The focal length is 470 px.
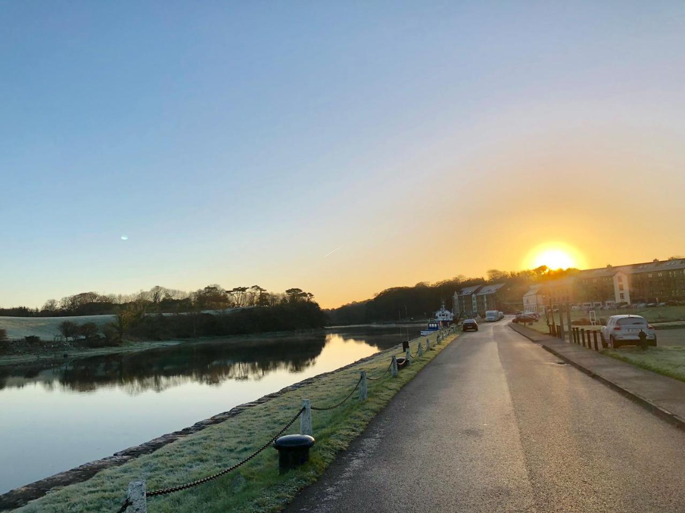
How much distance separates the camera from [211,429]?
1373cm

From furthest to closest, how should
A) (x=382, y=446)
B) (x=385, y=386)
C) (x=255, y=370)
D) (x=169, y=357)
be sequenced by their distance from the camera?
(x=169, y=357) > (x=255, y=370) > (x=385, y=386) > (x=382, y=446)

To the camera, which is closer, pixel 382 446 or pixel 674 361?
pixel 382 446

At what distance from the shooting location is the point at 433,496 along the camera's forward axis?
5715 millimetres

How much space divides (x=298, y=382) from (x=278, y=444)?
17392mm

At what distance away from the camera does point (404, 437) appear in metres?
8.76

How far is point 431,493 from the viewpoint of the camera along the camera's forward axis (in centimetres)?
581

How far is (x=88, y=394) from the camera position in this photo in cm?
2677

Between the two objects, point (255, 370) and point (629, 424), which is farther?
point (255, 370)

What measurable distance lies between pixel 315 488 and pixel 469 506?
205cm

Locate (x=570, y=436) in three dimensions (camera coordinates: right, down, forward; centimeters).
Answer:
(400, 316, 823)

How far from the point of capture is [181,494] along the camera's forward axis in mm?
7270

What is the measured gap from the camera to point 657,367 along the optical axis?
14922 millimetres

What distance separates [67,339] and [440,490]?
79796 mm

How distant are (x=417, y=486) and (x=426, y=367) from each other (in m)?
14.8

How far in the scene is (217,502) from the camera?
6.36 metres

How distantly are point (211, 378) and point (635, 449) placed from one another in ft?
92.4

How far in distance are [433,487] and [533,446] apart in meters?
2.59

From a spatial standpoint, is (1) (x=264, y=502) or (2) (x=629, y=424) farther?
(2) (x=629, y=424)

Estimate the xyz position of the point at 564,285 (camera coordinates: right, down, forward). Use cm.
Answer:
(2209, 290, 4662)

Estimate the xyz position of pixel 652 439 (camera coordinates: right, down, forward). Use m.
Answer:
(5.17, 3.06, 7.83)

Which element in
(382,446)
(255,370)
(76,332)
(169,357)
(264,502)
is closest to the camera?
(264,502)

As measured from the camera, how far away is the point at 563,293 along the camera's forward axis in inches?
1890
